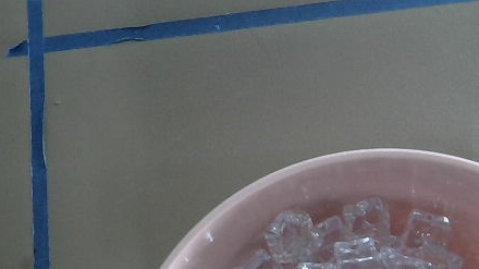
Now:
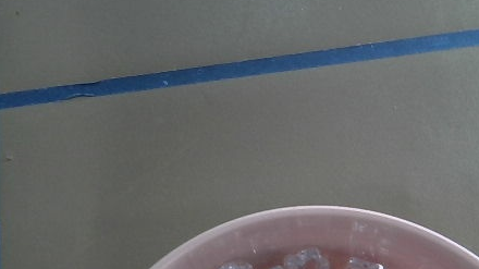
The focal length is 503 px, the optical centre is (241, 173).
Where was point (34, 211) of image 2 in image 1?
[82, 157]
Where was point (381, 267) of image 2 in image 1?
[446, 219]
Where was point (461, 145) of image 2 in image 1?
out of view
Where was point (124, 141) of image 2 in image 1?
[174, 87]
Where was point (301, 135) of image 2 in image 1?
[358, 84]
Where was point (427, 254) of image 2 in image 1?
out of view
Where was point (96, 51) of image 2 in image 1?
out of view
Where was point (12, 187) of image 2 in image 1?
[60, 132]
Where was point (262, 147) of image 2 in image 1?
[317, 96]
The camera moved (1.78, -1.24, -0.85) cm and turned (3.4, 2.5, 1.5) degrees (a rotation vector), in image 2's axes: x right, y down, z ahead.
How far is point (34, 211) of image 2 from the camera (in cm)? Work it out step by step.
Same point in image 1: (82, 157)
Lens distortion: small
Without the rotation = (82, 157) rotated by (-3.4, -2.5, -1.5) degrees = (58, 191)
Disparity in x = 58 - 34 = 24 px
Pixels from centre = 58 - 241 = -183 px
Depth = (focal length * move right - pixels from centre * move ahead) / disparity = (503 * 1.78 - (-183) * (-0.85)) / 24 = (895.34 - 155.55) / 24 = 739.79 / 24 = 30.8 cm
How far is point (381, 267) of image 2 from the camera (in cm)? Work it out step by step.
Same point in image 1: (446, 219)
Lens distortion: small
Without the rotation = (446, 219) rotated by (-3.4, -2.5, -1.5) degrees = (424, 243)
Disparity in x = 424 - 381 = 43 px
Pixels from centre = 424 - 241 = 183 px
Depth = (focal length * move right - pixels from centre * move ahead) / disparity = (503 * 1.78 - 183 * (-0.85)) / 43 = (895.34 - (-155.55)) / 43 = 1050.89 / 43 = 24.4 cm
